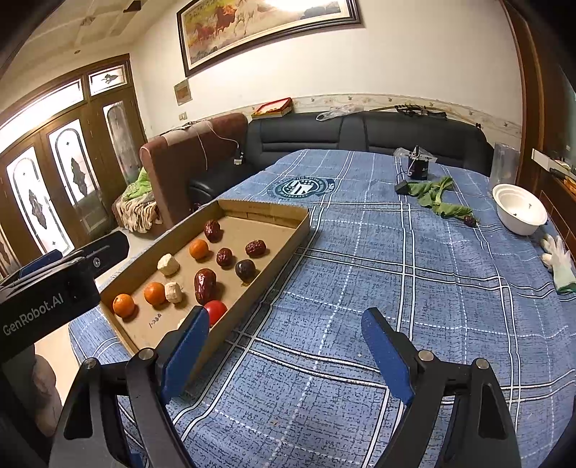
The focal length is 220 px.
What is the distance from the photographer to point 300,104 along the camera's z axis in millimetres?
1475

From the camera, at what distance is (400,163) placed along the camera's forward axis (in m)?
0.56

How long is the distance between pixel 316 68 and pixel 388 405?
71.97 inches

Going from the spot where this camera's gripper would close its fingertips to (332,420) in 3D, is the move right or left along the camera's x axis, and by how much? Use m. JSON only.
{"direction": "right", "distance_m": 0.038}

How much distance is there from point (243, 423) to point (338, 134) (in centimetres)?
145.3

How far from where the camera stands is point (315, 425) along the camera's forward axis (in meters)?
0.14

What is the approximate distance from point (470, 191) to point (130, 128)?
3754 millimetres

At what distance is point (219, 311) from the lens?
0.703 ft

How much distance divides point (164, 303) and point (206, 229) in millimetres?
148

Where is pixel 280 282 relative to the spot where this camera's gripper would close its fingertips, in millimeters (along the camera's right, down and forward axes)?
(-5, 6, 142)

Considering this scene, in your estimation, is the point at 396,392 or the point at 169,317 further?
the point at 169,317

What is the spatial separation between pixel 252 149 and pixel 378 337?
1736 millimetres

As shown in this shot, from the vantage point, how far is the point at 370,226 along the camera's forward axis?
1.069ft

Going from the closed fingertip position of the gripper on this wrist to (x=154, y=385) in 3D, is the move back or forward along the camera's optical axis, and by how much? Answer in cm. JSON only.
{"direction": "back", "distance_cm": 7.4}

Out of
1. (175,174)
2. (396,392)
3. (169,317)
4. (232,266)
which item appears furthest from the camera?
(175,174)

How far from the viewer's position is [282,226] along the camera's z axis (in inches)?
14.56

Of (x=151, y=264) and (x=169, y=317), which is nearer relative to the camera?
(x=169, y=317)

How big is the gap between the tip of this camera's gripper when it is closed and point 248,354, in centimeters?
10.3

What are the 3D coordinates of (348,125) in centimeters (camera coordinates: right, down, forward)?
(39.9, -77.2, 119.0)

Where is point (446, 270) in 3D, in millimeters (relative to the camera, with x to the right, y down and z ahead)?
(218, 29, 238)

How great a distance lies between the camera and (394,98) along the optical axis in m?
1.10

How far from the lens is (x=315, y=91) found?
1.35 meters

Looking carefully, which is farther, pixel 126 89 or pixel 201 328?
pixel 126 89

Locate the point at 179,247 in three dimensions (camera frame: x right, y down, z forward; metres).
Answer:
(-0.184, -0.002, 0.360)

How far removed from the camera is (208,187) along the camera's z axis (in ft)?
4.55

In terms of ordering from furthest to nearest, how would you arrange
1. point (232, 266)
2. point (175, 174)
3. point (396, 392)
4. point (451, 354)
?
1. point (175, 174)
2. point (232, 266)
3. point (451, 354)
4. point (396, 392)

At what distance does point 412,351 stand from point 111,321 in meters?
0.29
